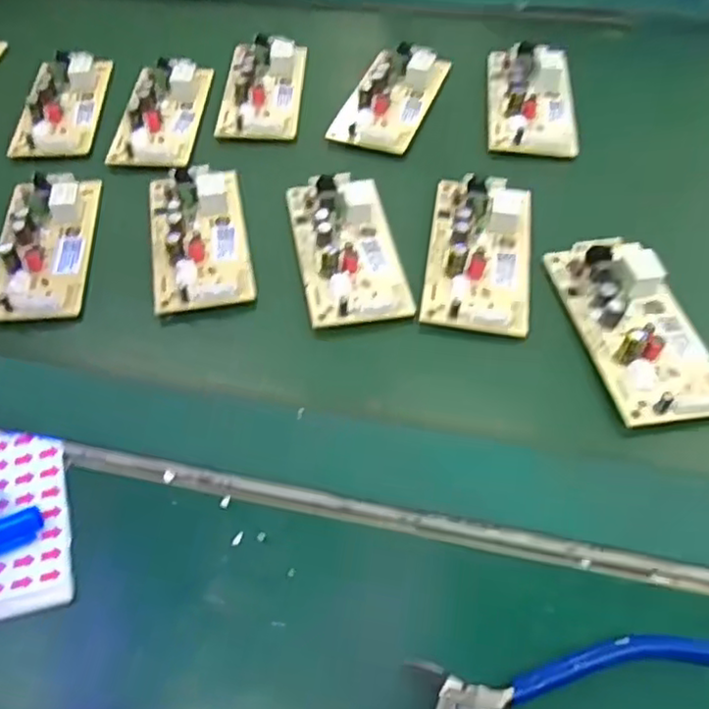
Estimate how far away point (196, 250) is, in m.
0.382
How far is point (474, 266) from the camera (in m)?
0.360
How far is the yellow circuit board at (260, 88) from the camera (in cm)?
48.0
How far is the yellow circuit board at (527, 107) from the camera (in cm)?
45.5
